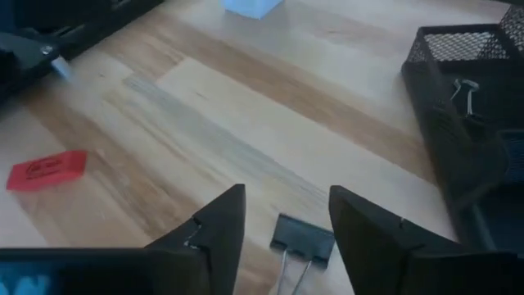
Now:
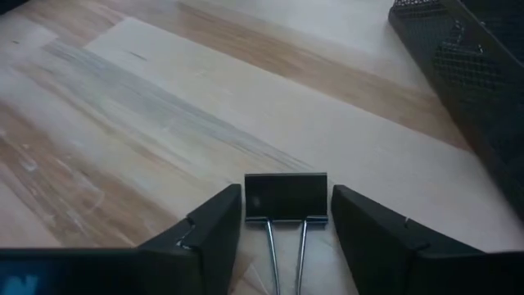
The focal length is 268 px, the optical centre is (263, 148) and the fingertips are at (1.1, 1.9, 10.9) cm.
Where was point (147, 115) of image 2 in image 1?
[209, 147]
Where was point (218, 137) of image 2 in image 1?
[264, 170]
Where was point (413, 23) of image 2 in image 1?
[418, 78]
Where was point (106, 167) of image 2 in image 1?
[181, 187]
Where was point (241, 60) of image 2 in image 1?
[280, 103]
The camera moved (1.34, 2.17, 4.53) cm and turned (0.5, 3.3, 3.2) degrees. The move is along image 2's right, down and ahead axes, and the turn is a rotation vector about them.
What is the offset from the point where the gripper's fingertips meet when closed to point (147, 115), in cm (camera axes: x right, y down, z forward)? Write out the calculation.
Same point in image 1: (209, 147)
Lens distortion: small
With the camera's turn undone = (209, 147) rotated by (-0.5, -3.3, -3.2) degrees = (193, 153)
Parallax in x = 193 - 147 = 46 px
Pixels from centre = 193 - 263 = -70 px
Depth = (focal length * move right - pixels from centre * move ahead) / parallax = (268 * 1.34 - (-70) * 4.53) / 46 = (359.12 - (-317.1)) / 46 = 676.22 / 46 = 14.7 cm
Right of the camera = (x - centre x) * depth / focal length = (147 - 263) * 14.7 / 268 = -6.4 cm
Down from the camera = (y - centre y) * depth / focal length = (115 - 148) * 14.7 / 268 = -1.8 cm
Offset = (right, down, depth) - fingertips = (-6.4, -1.8, 14.7) - (1.1, 1.9, 10.9) = (-7.5, -3.7, 3.8) cm
Would closing now pinch that exact spot? no
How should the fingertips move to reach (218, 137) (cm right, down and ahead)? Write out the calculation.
Same point in image 1: (264, 170)
Lens distortion: small
With the camera's turn undone = (264, 170) rotated by (-0.5, -3.3, -3.2) degrees = (250, 173)
Parallax in y = 173 - 137 = 36 px
Pixels from centre = 173 - 148 = 25 px
Depth = (focal length * move down - pixels from centre * move ahead) / parallax = (268 * 2.17 - 25 * 4.53) / 36 = (581.56 - 113.25) / 36 = 468.31 / 36 = 13.0 cm
Right of the camera = (x - centre x) * depth / focal length = (218 - 263) * 13.0 / 268 = -2.2 cm
Down from the camera = (y - centre y) * depth / focal length = (137 - 148) * 13.0 / 268 = -0.5 cm
Offset = (right, down, depth) - fingertips = (-2.2, -0.5, 13.0) - (1.1, 1.9, 10.9) = (-3.3, -2.4, 2.1) cm
Would closing now pinch that exact spot? no
